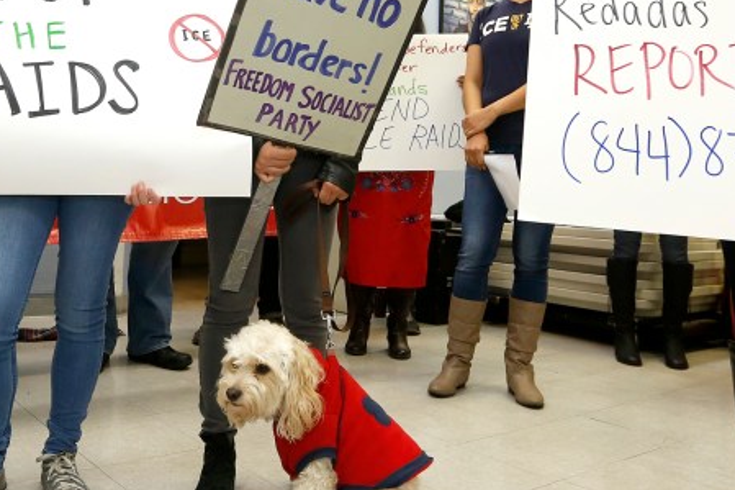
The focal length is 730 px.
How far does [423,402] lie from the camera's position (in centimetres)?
265

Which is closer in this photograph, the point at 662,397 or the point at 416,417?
the point at 416,417

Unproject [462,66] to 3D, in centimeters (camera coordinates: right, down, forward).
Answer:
(40, -80, 326)

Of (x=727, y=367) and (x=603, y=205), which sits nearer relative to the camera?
(x=603, y=205)

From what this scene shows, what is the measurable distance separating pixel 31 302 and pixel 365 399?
9.11ft

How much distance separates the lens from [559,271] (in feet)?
13.7

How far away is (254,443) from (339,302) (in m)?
2.61

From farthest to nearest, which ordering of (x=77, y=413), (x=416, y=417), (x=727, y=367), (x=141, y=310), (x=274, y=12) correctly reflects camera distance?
(x=727, y=367) > (x=141, y=310) > (x=416, y=417) > (x=77, y=413) > (x=274, y=12)

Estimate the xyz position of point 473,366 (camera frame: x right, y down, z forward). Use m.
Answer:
(0.42, 0.49, 3.31)

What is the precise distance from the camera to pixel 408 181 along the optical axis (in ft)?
11.5

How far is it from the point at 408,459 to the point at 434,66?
221cm

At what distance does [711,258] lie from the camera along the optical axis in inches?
168

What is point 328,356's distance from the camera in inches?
57.9

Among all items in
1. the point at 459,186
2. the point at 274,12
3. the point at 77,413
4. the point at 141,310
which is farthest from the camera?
the point at 459,186

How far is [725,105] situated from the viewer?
1355 millimetres

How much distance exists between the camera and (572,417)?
263 centimetres

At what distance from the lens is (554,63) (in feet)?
4.72

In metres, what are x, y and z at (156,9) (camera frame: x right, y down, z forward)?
(-0.46, -0.51, 1.46)

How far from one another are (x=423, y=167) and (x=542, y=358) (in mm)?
1054

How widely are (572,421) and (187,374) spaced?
4.49 feet

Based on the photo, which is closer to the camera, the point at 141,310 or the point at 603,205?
the point at 603,205

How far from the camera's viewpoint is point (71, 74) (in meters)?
1.40

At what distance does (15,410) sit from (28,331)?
1069 millimetres
